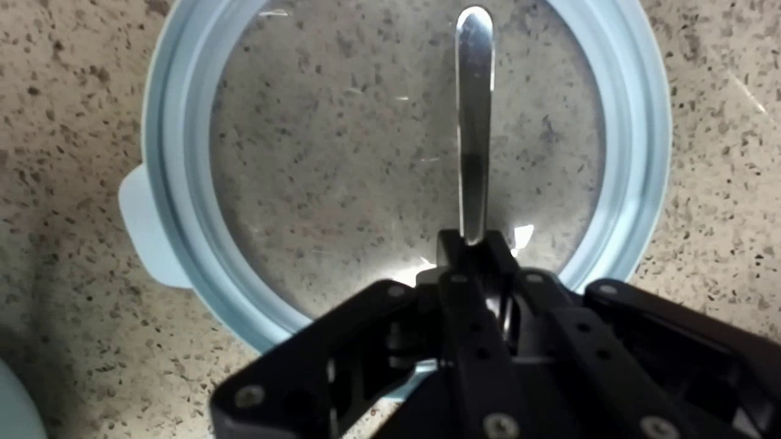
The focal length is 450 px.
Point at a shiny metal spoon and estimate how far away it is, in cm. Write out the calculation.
Position in the image: (476, 113)
Edge pixels: (457, 125), (489, 125)
Size in the image = 489 - 457 = 32 px
True size ~ 1.2 cm
Distance = focal length * true size / size in the image = 450 * 1.2 / 32 = 16.9 cm
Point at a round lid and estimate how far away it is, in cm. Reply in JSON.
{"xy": [334, 147], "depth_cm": 17.7}
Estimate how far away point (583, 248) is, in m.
0.187
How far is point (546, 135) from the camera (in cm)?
18.1
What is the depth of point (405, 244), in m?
0.183
